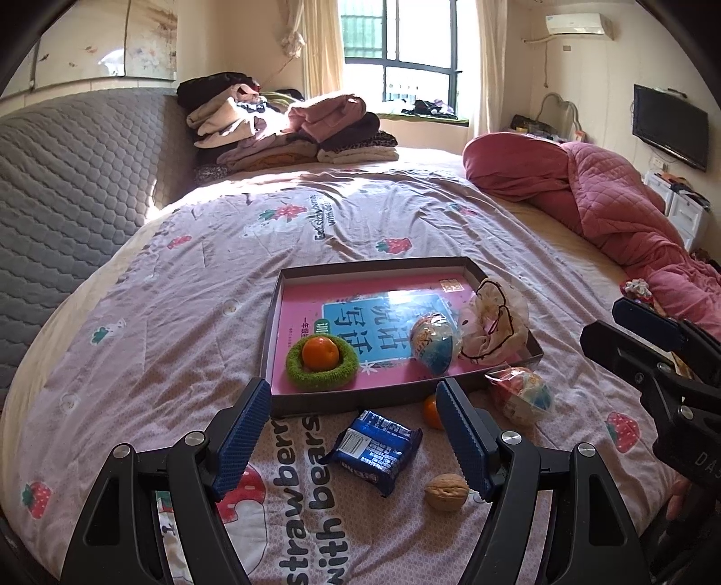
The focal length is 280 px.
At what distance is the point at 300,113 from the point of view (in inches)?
39.92

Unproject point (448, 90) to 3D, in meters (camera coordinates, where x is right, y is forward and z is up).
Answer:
(1.175, 2.580, 2.780)

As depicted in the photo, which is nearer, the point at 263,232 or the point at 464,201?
the point at 263,232

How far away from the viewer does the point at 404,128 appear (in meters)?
2.409

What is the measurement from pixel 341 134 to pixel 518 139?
744mm

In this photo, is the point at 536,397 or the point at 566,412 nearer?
the point at 536,397

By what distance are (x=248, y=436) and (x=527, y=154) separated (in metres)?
1.011

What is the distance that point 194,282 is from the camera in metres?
0.421

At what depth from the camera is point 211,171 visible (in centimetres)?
106.5

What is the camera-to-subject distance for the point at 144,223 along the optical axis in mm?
725

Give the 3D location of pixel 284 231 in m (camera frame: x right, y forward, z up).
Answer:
(-0.151, 0.554, 0.162)

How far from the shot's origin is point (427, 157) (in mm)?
1244

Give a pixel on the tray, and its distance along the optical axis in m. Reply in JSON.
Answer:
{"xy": [360, 400], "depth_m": 0.245}

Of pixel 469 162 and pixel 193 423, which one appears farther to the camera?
pixel 469 162

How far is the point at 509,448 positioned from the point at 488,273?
1.411 feet

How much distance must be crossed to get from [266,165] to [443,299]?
3.651 feet

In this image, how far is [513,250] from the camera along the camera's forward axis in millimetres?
510

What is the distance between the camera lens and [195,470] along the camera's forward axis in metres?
0.058
